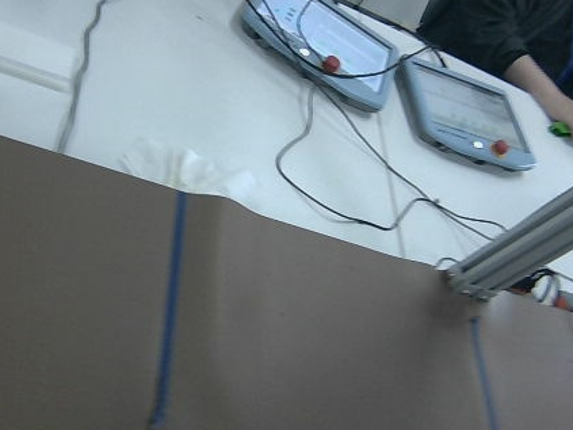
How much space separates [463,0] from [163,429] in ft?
4.165

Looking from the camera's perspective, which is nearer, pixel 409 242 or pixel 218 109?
pixel 218 109

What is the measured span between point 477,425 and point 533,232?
21.3 centimetres

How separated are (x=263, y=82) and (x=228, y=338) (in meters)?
0.459

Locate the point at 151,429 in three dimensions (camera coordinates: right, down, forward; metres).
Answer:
(-0.113, 0.178, 0.525)

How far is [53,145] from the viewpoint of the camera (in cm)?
64.9

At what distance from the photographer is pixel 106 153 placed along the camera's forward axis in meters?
0.696

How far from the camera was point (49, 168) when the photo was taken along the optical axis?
21.42 inches

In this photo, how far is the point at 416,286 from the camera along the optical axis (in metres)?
0.755

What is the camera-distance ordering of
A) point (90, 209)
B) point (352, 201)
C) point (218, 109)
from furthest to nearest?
point (352, 201), point (218, 109), point (90, 209)

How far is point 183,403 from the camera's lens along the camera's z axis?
1.836 ft

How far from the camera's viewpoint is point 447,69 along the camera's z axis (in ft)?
3.969

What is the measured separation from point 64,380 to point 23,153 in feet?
0.637

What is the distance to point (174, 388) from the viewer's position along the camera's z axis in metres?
0.557

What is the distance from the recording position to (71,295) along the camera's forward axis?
51.8 cm

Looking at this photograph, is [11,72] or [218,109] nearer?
[11,72]

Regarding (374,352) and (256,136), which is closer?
(374,352)

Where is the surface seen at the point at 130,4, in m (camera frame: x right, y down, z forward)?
(-0.219, -0.296, 0.868)

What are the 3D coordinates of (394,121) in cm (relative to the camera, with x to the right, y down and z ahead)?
(19.0, -16.5, 111.6)

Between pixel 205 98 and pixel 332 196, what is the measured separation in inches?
9.18

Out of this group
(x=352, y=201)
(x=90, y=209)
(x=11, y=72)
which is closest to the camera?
(x=90, y=209)

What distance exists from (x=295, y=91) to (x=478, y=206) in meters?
0.406

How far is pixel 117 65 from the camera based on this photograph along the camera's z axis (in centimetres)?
80.0
